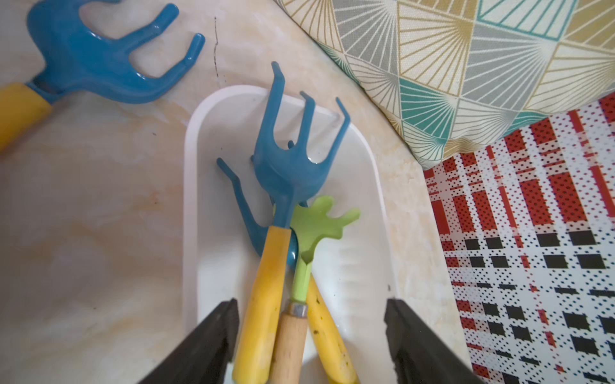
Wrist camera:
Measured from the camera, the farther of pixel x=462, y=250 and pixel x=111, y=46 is pixel x=462, y=250.
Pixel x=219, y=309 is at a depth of 0.087 m.
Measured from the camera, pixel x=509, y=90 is 0.238 m away.
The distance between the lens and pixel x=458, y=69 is 0.239 m.
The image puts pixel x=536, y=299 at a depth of 0.346 m.
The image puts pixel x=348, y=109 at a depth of 0.318 m.
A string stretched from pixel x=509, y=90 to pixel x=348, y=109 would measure 0.183 m.
